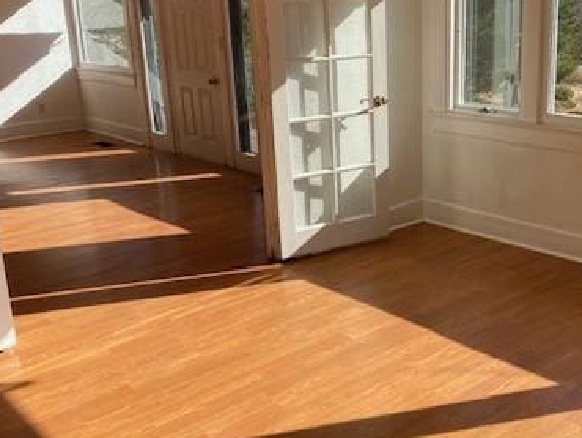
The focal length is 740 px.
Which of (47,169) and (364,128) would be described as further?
(47,169)

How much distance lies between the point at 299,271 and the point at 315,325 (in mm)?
798

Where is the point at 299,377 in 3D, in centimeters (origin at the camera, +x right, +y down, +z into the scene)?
(4, 72, 337)

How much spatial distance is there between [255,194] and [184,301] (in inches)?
90.5

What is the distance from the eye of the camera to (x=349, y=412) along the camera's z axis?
3.07 metres

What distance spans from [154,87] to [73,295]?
180 inches

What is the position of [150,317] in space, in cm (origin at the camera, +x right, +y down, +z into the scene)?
(-77, 54, 412)

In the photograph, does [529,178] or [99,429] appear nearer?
[99,429]

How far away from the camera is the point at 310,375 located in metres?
3.38

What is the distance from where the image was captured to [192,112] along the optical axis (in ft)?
26.1

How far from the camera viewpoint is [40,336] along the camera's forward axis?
397cm

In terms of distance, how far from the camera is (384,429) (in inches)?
116

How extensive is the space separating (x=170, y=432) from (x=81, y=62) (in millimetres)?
7678

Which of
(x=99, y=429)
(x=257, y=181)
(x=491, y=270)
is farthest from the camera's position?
(x=257, y=181)

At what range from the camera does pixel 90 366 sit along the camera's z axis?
3.60 meters

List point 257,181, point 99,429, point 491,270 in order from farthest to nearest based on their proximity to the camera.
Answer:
point 257,181
point 491,270
point 99,429

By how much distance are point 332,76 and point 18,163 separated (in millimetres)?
4780

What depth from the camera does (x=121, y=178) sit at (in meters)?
7.26

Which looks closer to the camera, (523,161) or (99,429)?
(99,429)

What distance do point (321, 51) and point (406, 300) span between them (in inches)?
65.1

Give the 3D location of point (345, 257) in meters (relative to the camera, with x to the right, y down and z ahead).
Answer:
(0.36, 0.25, 4.84)

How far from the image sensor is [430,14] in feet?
16.6

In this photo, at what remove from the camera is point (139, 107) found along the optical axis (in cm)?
880
